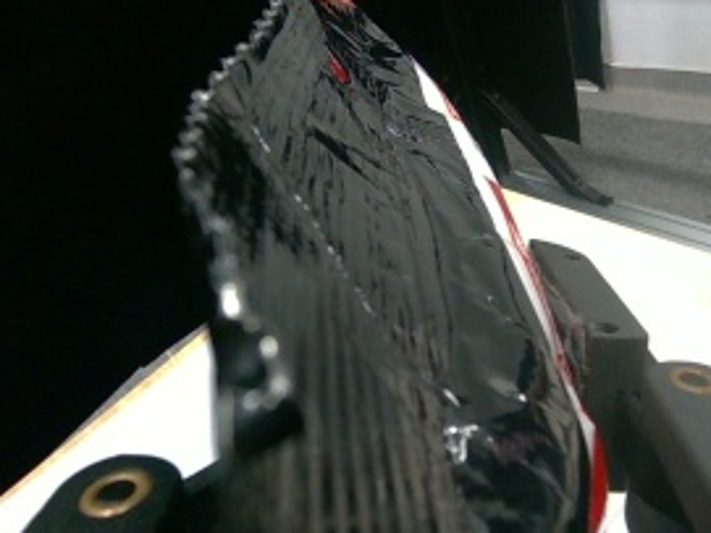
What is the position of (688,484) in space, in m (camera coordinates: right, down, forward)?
(0.035, 0.023, 0.057)

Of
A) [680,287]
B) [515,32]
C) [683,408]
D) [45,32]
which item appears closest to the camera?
[683,408]

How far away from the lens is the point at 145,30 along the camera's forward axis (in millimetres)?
960

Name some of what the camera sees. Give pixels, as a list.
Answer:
- bag (394, 337)

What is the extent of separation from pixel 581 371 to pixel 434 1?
4.907 feet

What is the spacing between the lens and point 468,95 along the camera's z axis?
156.4cm

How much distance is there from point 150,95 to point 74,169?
0.564ft

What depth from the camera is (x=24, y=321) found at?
103.1 cm

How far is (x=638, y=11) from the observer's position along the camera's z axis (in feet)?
5.135

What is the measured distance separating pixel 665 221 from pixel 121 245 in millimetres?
1171

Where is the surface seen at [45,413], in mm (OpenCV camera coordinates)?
(-563, 270, 1123)

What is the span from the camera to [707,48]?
149.1cm

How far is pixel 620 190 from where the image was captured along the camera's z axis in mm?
1426

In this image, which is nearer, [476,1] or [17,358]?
[17,358]

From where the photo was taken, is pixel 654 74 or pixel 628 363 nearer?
pixel 628 363

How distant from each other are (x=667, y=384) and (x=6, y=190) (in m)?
1.051

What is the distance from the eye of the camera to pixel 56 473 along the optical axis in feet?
1.562

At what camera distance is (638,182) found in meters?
1.421
